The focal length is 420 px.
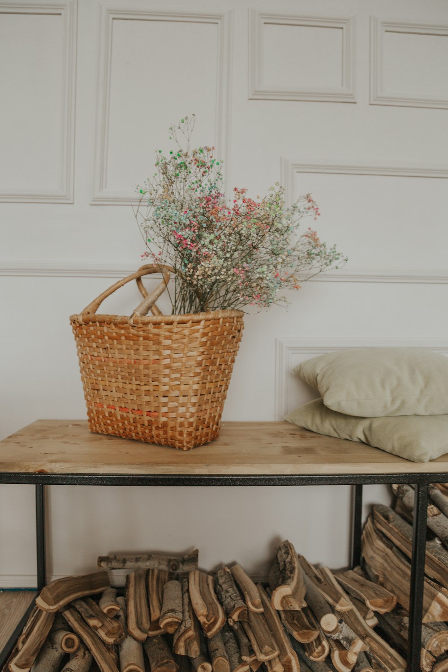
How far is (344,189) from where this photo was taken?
5.37 ft

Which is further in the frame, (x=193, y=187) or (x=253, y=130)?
(x=253, y=130)

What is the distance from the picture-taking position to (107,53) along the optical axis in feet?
5.18

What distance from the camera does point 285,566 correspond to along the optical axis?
1.43 meters

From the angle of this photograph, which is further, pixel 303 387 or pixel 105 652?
pixel 303 387

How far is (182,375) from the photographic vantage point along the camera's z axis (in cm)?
109

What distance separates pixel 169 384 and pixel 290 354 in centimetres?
68

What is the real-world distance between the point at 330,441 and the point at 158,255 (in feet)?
2.98

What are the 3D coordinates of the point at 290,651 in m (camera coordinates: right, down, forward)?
(0.19, 0.88, 1.18)

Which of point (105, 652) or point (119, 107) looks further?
point (119, 107)

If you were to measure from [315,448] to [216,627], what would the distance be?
1.97 ft

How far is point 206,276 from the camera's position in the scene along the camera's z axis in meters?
1.13

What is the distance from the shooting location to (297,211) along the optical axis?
1.44m

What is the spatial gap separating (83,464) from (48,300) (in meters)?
0.79

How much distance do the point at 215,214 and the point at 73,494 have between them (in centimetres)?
118

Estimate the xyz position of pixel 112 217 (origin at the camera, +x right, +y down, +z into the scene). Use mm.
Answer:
(-421, -446, 1594)

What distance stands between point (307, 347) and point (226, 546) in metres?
0.82

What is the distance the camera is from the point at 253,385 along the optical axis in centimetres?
163

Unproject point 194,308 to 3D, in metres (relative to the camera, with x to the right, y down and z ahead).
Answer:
(-0.09, -0.09, 1.34)

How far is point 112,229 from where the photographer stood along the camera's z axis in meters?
1.60

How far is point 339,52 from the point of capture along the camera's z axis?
1.63 m
